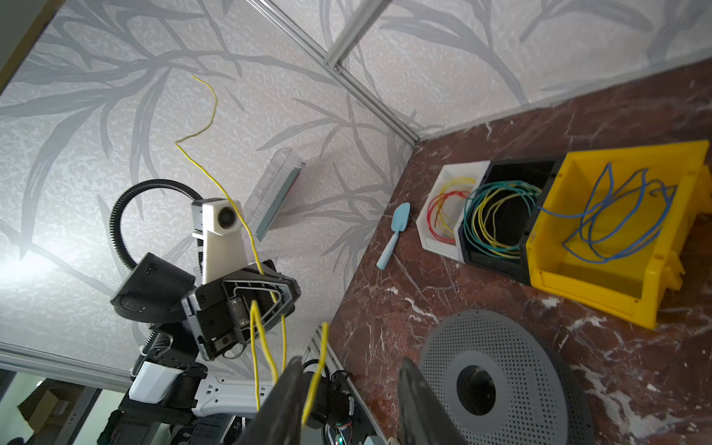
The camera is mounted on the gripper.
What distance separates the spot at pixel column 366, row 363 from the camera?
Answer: 616 mm
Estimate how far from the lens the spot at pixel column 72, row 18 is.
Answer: 575 mm
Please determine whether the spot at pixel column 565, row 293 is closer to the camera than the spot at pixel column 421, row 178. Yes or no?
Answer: yes
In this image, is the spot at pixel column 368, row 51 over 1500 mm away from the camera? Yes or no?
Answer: no
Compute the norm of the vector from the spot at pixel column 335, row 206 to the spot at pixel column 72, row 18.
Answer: 764 mm
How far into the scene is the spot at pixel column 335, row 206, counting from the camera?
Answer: 873 mm
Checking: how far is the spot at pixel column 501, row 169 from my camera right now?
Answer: 455 mm
